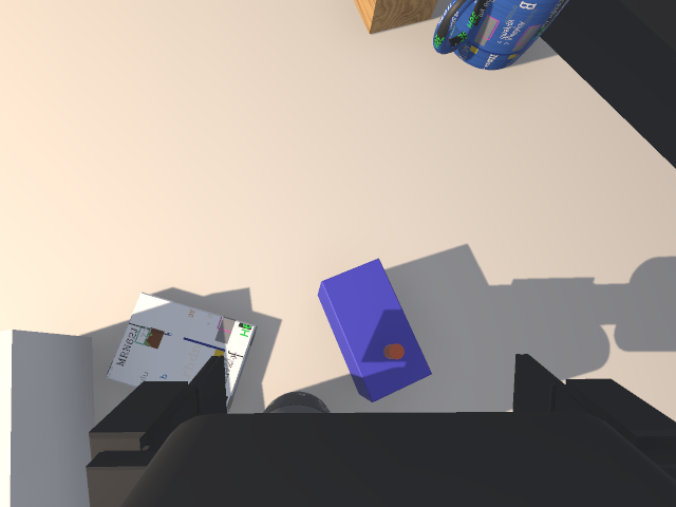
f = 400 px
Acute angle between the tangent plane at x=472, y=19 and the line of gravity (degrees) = 3
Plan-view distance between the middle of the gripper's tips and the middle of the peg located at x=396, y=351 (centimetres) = 2
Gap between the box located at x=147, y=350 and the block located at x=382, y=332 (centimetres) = 4
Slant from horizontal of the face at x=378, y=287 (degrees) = 0
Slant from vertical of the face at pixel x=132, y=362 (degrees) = 90
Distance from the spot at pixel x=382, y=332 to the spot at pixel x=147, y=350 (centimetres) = 13
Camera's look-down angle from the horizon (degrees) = 74
